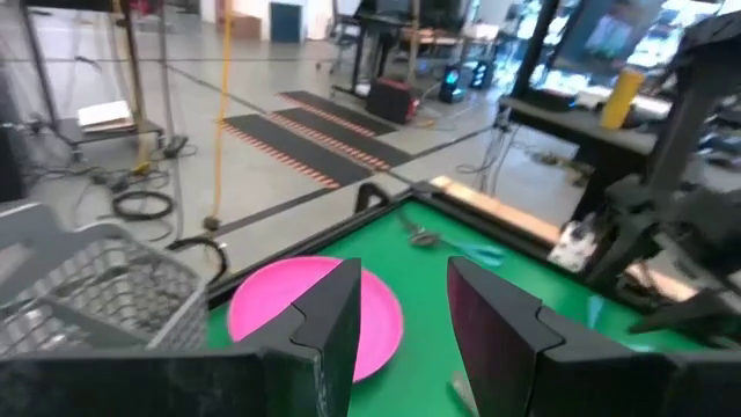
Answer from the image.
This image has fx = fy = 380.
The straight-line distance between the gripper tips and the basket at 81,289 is 0.289 m.
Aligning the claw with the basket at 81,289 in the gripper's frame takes 0.230 m left and 0.094 m down.
